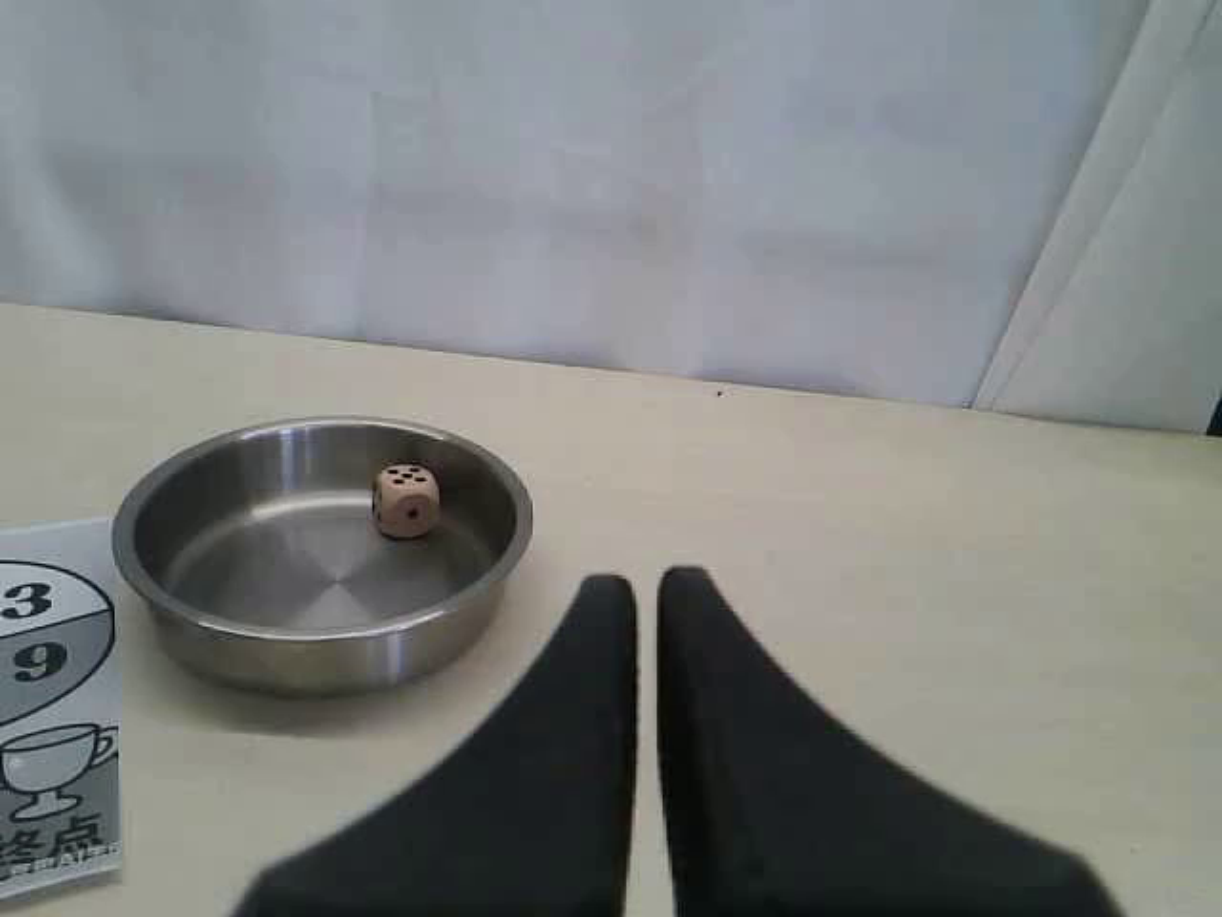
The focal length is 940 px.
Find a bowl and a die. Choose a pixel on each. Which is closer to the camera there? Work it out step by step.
Bowl: at (308, 654), depth ≈ 35.7 cm
Die: at (407, 501), depth ≈ 47.8 cm
Comparison: 35.7 < 47.8
Answer: bowl
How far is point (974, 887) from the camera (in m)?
0.051
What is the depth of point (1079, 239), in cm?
65.5
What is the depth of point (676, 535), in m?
0.530
